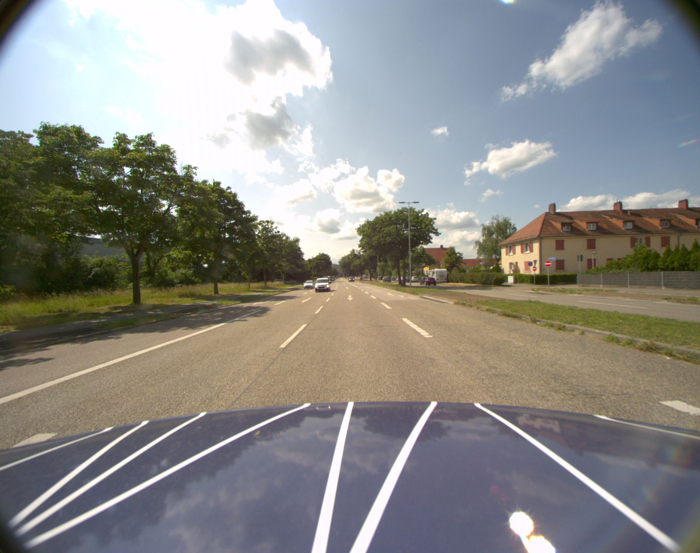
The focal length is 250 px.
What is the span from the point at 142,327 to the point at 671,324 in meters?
17.6

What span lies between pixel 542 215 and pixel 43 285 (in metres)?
59.6

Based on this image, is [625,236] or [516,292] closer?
[516,292]

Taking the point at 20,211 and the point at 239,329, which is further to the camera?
the point at 20,211

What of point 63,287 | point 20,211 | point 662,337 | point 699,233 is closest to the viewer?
point 662,337

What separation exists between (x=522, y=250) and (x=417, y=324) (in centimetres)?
3726

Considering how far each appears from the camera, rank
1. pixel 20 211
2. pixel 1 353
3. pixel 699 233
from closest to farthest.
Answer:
pixel 1 353 → pixel 20 211 → pixel 699 233

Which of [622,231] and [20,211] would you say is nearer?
[20,211]

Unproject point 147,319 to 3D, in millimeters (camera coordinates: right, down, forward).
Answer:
(-9783, 1940, 11811)

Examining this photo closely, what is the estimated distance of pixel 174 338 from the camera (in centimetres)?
819

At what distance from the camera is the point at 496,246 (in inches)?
2018

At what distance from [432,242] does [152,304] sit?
96.6 feet

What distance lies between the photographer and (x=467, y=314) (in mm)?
9890

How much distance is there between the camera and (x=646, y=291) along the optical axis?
1715 centimetres

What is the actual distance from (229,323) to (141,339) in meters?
2.98

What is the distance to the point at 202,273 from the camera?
149 feet

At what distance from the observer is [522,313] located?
871 centimetres

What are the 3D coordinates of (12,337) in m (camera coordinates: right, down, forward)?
(-11.80, 2.01, 8.55)

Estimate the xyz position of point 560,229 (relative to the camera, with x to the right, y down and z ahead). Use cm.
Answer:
(2893, -687, 3403)

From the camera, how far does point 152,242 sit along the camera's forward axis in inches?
680

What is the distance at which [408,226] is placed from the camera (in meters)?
30.5

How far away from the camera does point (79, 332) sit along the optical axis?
9.29m

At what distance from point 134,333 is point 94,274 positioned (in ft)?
98.0
